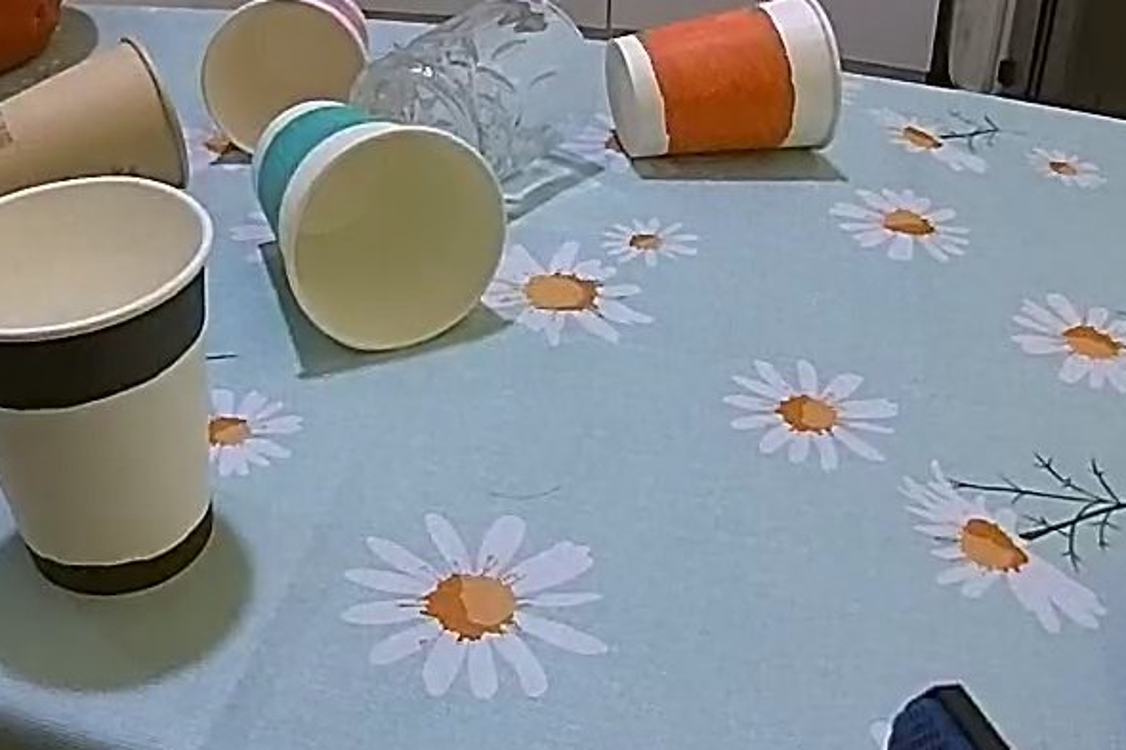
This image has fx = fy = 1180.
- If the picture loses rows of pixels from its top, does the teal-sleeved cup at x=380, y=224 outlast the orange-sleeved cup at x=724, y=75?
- yes
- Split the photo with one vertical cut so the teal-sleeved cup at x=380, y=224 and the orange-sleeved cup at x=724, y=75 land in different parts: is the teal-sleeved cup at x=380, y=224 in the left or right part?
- left
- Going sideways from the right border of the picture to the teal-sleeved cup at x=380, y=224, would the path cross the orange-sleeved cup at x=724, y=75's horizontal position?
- yes
